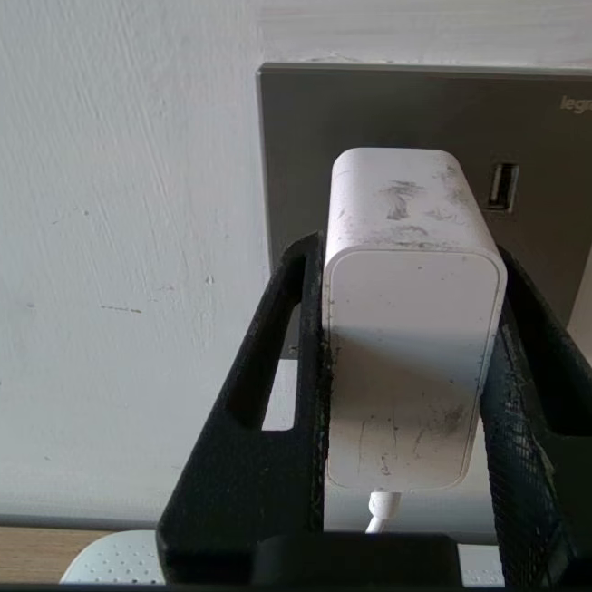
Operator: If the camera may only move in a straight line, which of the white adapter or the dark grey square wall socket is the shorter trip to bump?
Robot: the white adapter
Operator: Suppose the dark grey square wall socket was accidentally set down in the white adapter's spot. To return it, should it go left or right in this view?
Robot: right
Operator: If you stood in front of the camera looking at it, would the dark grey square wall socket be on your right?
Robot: no
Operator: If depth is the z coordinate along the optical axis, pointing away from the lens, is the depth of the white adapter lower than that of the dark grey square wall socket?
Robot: yes
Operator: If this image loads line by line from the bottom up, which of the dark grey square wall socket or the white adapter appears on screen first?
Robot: the white adapter
